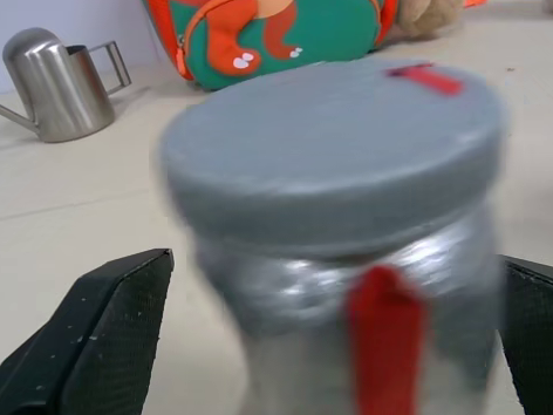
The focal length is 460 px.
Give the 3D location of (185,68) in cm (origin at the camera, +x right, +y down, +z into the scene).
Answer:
(-9.5, -14.6, 50.0)

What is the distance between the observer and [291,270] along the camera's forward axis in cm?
6.0

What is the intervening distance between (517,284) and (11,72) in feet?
1.57

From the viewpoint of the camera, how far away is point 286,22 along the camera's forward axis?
46.2 centimetres

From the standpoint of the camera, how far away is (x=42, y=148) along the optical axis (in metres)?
0.46

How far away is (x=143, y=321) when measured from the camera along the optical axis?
0.08 meters

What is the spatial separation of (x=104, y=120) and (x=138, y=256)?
414 millimetres

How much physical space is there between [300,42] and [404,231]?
443mm

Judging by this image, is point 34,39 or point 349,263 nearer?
point 349,263

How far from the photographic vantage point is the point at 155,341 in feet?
0.30

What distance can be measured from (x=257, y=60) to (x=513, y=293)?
417 mm

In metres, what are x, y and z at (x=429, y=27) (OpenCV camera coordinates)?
(0.164, -0.194, 0.501)

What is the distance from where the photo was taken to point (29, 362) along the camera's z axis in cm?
6.2

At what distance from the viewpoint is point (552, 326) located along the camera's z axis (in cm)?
7.3

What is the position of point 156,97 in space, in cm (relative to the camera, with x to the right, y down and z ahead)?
(-13.5, -12.3, 53.4)

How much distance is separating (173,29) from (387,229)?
482 mm

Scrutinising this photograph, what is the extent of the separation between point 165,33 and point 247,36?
9.5cm

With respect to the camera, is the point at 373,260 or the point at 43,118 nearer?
the point at 373,260

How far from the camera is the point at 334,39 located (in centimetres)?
47.6

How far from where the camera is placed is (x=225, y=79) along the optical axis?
1.562 ft

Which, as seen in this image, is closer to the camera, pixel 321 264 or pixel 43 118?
pixel 321 264
